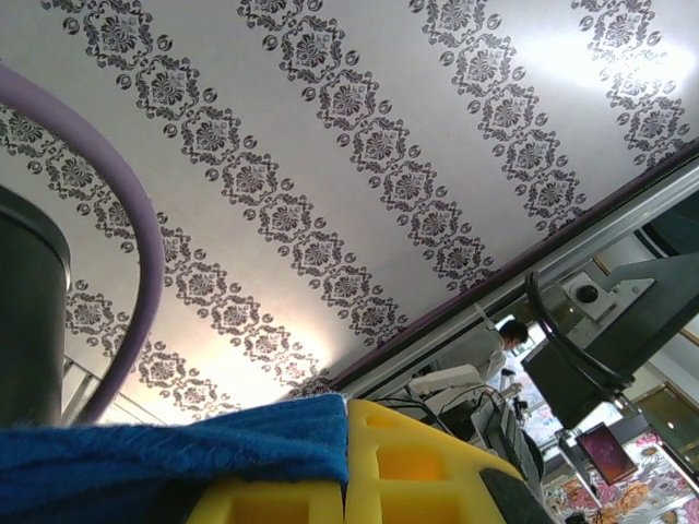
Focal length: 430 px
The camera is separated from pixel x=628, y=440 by 289.2 centimetres.
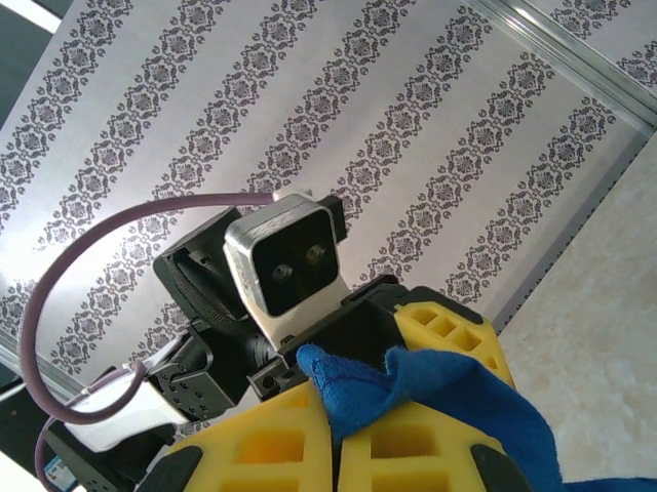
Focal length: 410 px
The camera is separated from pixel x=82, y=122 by 73.1 centimetres.
